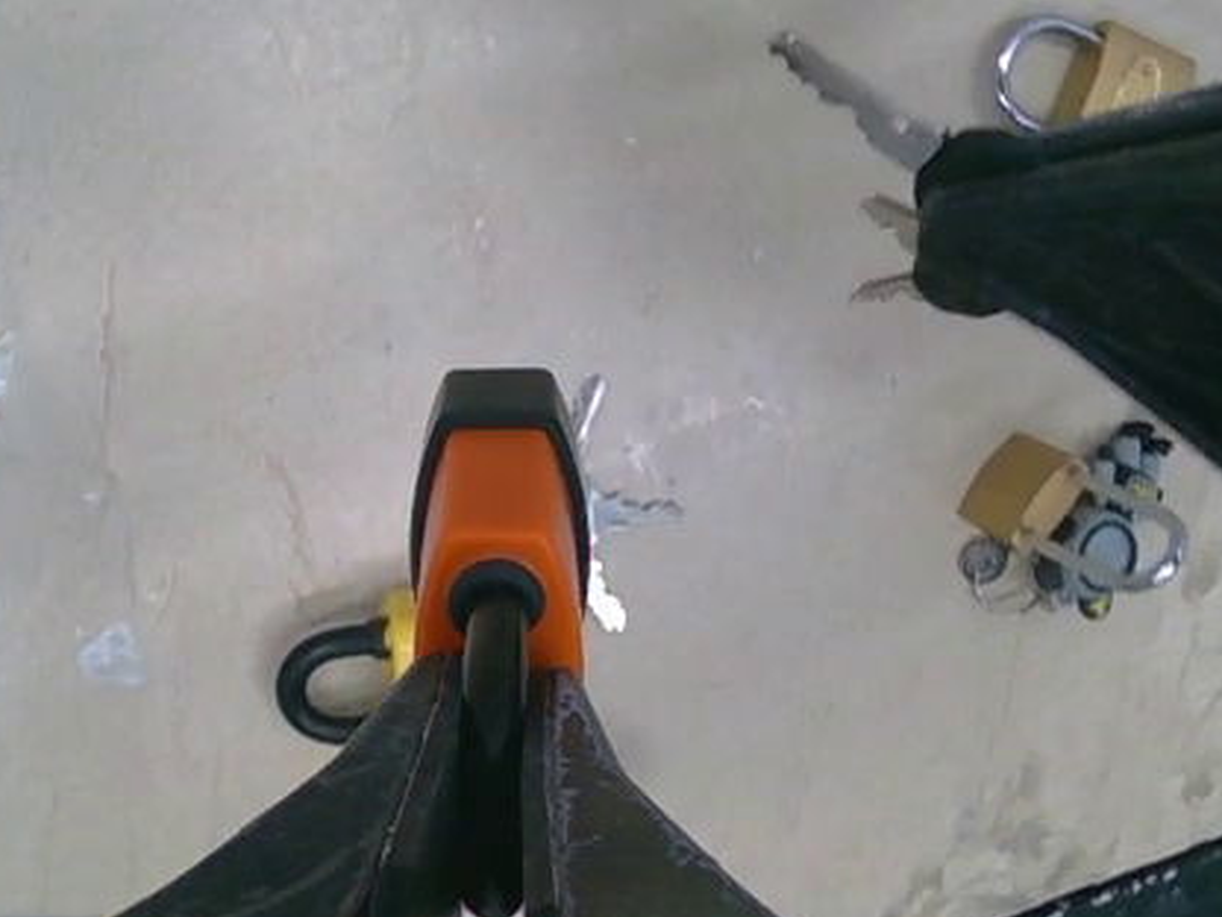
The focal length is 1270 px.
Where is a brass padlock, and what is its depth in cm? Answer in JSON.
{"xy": [1129, 69], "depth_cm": 32.9}
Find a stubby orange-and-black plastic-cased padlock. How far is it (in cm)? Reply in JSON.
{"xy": [497, 524], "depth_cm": 14.3}
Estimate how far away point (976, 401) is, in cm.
35.9
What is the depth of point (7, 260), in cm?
27.6
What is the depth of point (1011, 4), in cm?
32.7
